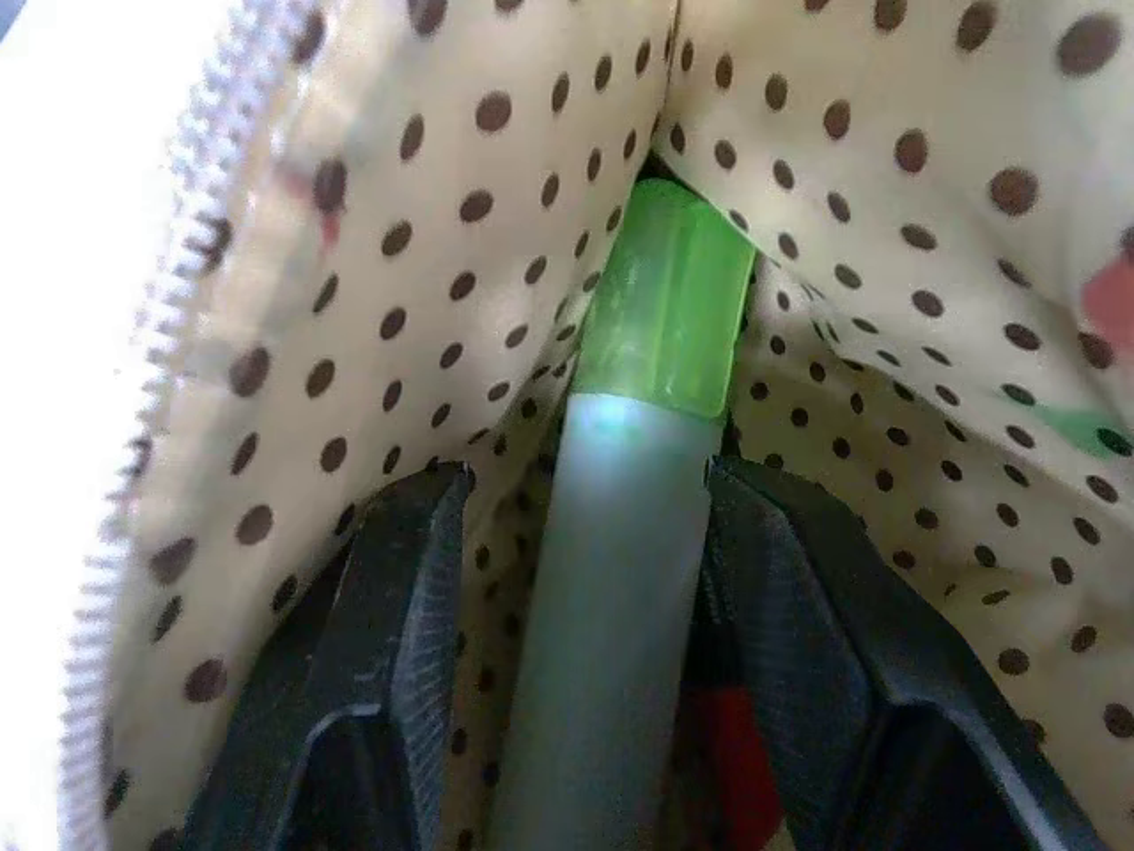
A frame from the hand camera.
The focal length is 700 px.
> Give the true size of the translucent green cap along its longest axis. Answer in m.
0.034 meters
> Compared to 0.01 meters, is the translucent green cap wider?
yes
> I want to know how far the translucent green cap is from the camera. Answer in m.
0.115 meters
